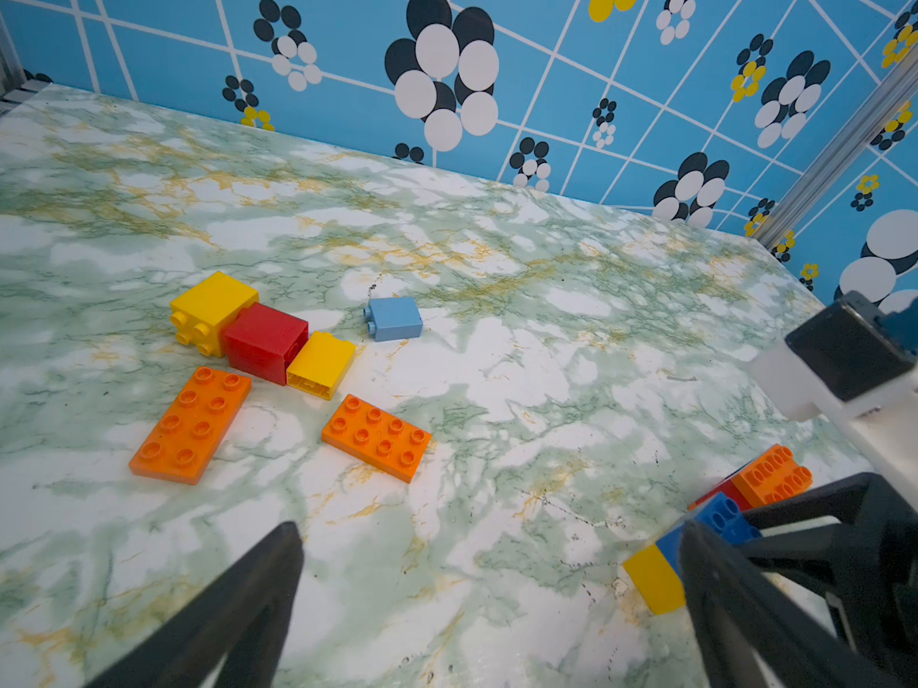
When the orange studded block located at 175,452 and the yellow brick located at 206,309 are compared, the object farther from the robot's fingertips is the yellow brick.
The red plastic cube located at 267,335 is offset from the orange studded block located at 175,452, in the camera's directions, by 0.025 m right, 0.058 m up and 0.045 m forward.
